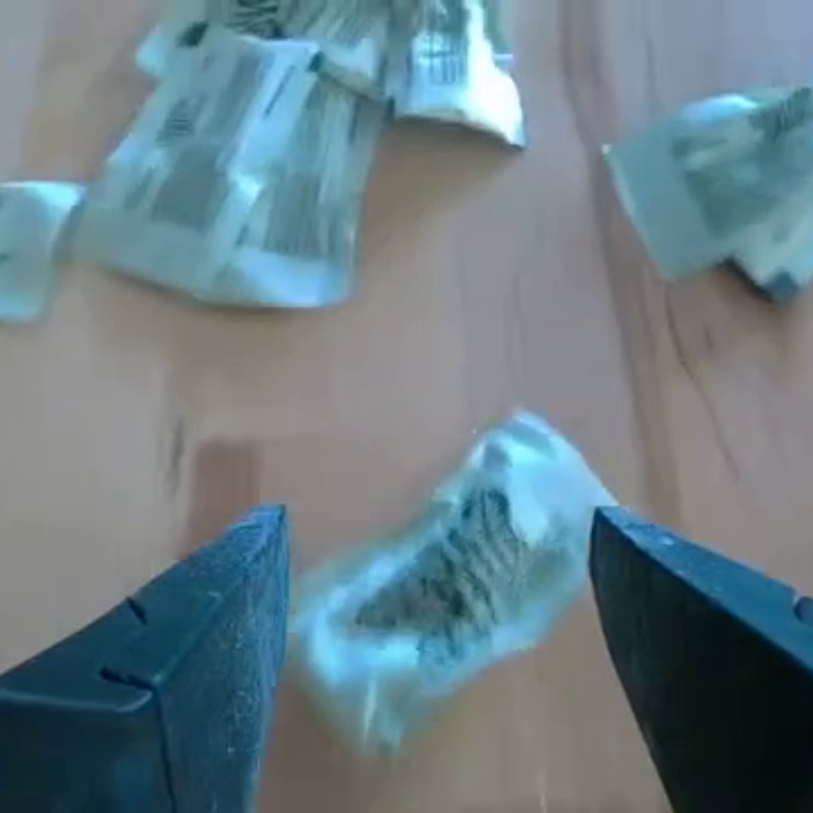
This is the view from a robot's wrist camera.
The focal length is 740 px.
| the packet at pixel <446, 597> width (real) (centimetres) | 2.7 |
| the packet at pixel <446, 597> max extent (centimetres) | 6.2 |
